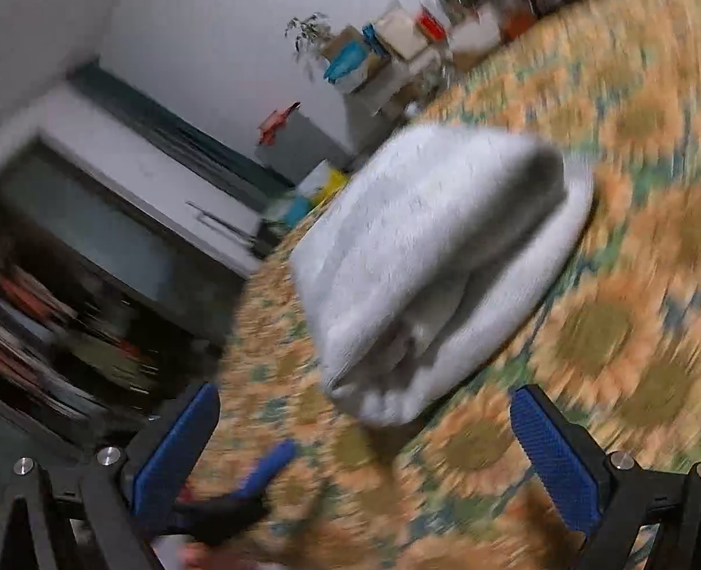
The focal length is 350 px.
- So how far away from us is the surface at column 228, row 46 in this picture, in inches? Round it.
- About 84 inches
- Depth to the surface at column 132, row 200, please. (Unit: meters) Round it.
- About 2.14 meters
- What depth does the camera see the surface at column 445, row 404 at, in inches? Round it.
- About 9 inches
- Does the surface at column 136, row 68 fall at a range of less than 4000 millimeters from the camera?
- Yes
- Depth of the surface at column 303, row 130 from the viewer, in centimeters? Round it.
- About 267 centimeters
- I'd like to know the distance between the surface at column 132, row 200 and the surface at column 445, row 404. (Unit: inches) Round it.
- About 103 inches
